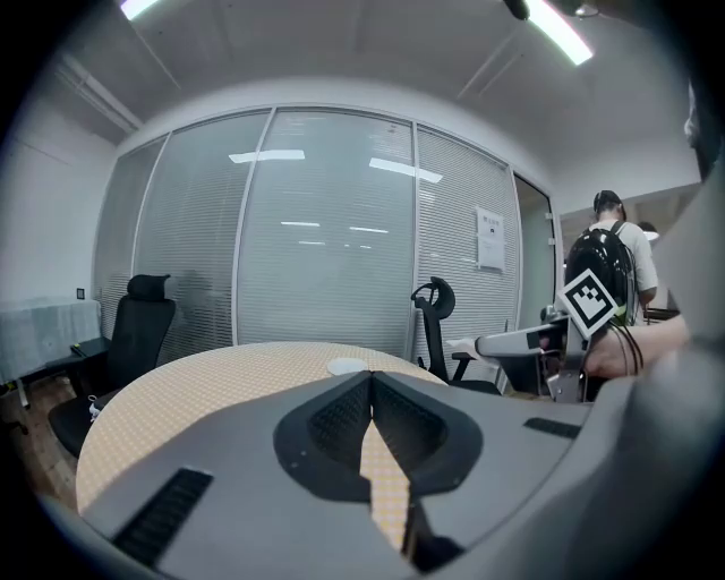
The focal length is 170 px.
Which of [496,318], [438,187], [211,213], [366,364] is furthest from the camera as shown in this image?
[496,318]

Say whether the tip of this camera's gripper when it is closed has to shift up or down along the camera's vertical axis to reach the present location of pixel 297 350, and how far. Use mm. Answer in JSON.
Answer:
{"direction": "down", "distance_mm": 228}

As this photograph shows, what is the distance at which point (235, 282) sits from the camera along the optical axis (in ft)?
2.821

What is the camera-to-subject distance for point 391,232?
1.020 m

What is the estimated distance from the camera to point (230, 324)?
34.43 inches

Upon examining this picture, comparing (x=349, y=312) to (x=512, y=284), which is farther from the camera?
(x=512, y=284)

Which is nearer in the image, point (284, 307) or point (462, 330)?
point (284, 307)

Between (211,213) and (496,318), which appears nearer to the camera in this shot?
(211,213)

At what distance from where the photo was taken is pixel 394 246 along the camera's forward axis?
3.369 ft

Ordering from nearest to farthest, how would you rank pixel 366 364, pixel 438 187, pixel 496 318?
pixel 366 364 → pixel 438 187 → pixel 496 318

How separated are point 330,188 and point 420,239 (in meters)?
0.651

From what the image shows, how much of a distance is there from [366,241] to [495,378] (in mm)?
1463

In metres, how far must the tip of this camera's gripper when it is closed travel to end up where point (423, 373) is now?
0.576

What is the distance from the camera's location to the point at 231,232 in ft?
2.807

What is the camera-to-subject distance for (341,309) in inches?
38.99

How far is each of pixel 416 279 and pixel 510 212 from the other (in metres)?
1.197

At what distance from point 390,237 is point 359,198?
12.00 inches

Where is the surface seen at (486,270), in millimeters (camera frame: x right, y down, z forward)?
(939, -146, 1152)

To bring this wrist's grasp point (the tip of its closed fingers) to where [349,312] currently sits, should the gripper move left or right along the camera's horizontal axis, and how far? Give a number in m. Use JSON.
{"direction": "left", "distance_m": 0.097}

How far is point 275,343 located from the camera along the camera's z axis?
0.781m

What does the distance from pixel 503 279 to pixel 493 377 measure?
846 mm

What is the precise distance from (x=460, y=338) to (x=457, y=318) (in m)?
0.152

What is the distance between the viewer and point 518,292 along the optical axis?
4.011ft

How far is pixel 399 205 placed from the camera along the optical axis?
3.351ft

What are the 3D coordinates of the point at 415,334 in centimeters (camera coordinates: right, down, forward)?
(32.6, 29.5, 105.8)

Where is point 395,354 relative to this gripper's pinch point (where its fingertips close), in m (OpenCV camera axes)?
(0.195, 0.367, 0.946)

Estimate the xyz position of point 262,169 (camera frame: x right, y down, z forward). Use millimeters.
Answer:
(-653, -767, 865)
